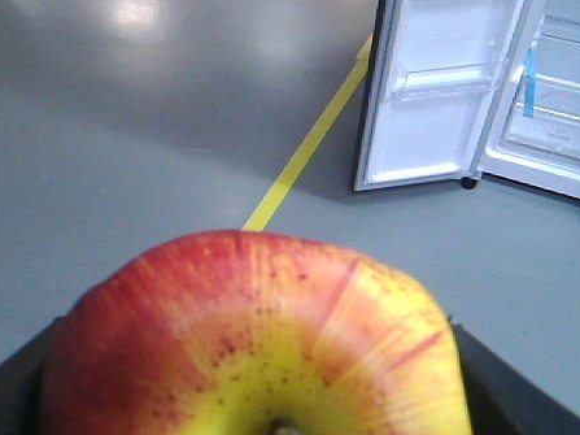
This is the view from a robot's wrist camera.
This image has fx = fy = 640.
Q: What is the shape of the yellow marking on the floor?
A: It is a long, straight strip.
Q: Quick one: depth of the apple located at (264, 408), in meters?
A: 0.09
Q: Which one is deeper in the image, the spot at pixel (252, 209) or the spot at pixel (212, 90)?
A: spot at pixel (212, 90)
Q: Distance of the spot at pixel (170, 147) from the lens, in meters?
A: 2.05
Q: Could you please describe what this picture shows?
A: A red and yellow apple fills the lower foreground, with a grey floor marked by a yellow line behind it and an open, white-lined appliance resembling a refrigerator at the upper right.
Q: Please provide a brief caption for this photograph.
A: Close view above a grey floor
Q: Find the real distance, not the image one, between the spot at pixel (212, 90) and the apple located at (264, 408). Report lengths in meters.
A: 2.28
